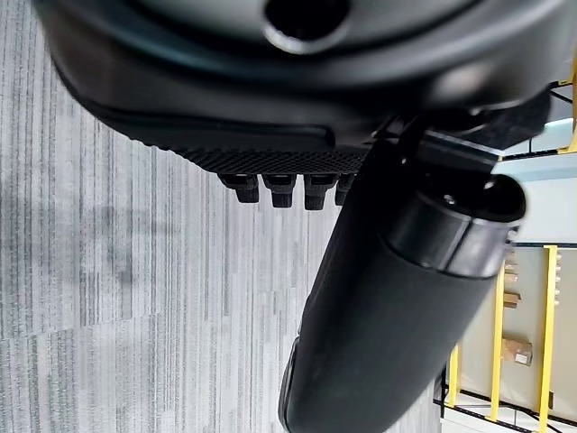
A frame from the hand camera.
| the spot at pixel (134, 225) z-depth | 627 mm |
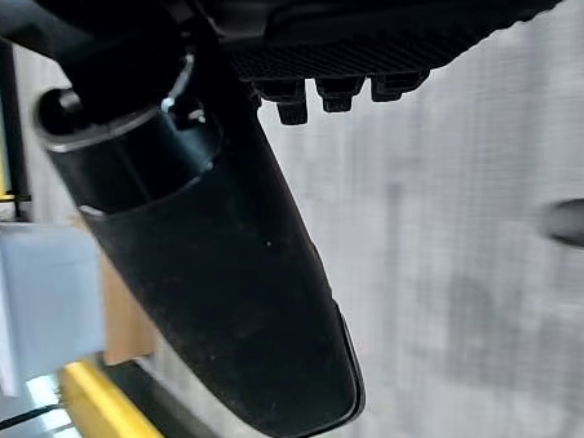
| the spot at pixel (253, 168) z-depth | 68 mm |
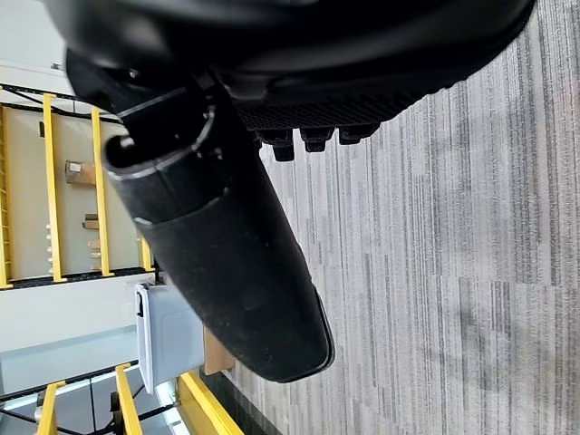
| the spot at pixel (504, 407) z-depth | 557 mm |
